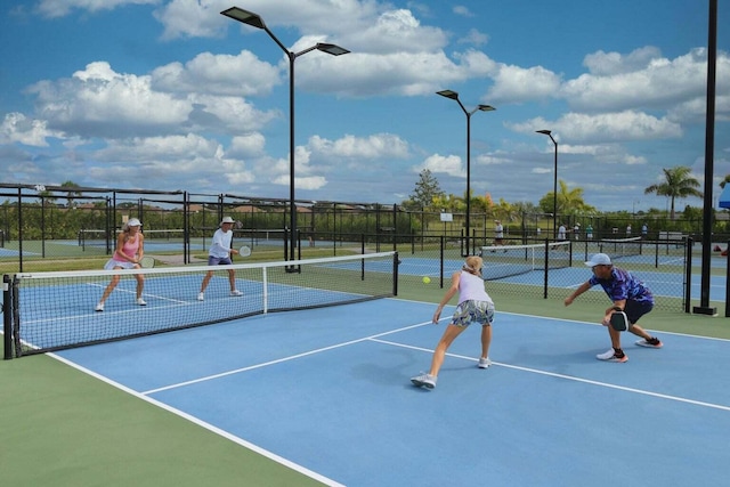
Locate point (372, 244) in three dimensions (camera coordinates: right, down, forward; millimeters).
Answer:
(400, 62, 32375)

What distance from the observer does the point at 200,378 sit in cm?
617

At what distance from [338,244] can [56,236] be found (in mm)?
15668

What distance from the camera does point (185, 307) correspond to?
1096 centimetres

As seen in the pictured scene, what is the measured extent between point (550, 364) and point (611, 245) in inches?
874

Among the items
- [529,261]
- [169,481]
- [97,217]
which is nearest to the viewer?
[169,481]

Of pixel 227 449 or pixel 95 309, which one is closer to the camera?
pixel 227 449

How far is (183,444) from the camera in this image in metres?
4.41

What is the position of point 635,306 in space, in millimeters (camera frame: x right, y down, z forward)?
(3253, 753, 7207)

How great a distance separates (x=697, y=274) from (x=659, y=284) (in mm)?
3494

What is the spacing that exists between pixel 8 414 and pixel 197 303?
20.6 ft

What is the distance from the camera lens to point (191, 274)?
17.0 meters

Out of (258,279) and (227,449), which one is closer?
(227,449)

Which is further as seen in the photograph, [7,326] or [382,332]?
[382,332]

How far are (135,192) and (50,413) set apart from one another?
582 inches

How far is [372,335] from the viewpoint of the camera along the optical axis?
8.28 meters

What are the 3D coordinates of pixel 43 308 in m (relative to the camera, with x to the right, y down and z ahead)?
(-5.69, 1.15, 10.63)

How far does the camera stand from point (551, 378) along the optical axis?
20.4ft

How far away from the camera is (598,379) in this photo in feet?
20.4

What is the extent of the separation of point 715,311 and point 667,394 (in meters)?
5.54

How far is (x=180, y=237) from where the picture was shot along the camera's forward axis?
38812 mm

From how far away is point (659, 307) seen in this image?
37.2 ft

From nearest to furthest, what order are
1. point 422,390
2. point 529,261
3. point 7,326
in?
point 422,390 → point 7,326 → point 529,261
